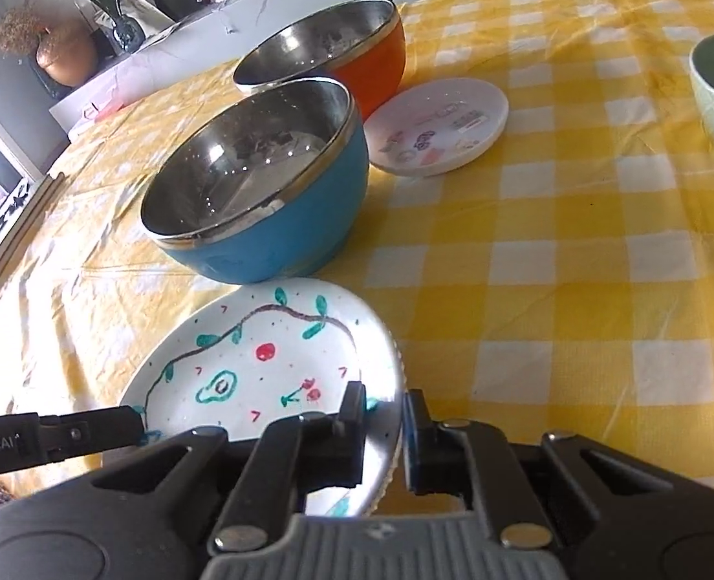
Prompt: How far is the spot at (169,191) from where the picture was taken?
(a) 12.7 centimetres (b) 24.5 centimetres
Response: (b)

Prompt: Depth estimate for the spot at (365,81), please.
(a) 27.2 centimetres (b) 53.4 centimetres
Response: (a)

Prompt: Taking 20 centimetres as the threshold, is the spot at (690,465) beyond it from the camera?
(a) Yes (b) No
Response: (b)

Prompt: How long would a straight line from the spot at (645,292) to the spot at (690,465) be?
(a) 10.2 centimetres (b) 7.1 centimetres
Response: (b)

